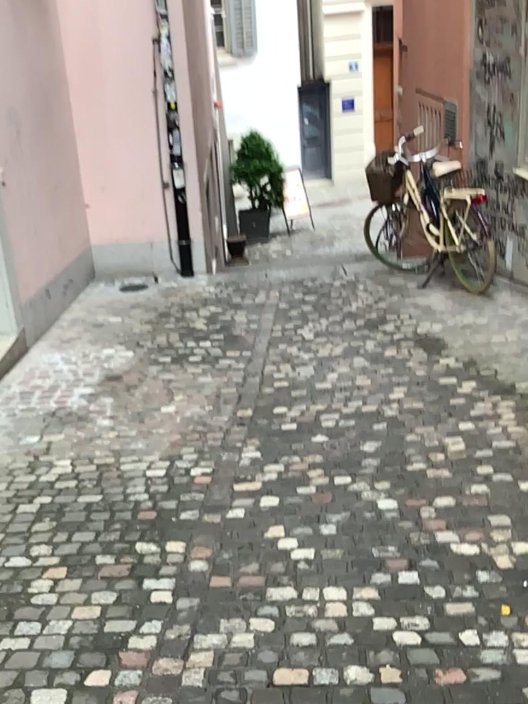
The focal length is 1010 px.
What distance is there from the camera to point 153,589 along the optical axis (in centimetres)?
339

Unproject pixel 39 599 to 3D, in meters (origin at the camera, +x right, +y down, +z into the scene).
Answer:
(-0.76, 0.83, 3.34)

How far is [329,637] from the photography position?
3028 mm

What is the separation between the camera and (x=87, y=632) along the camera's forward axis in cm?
310

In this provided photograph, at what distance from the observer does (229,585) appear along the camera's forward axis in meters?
3.39

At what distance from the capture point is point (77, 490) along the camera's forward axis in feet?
14.2

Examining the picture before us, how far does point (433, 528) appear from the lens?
148 inches

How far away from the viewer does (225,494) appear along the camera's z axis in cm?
421

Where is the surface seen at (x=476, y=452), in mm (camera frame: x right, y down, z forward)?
(930, 441, 4469)

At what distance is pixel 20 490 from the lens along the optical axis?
14.4ft

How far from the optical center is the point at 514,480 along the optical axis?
413 centimetres
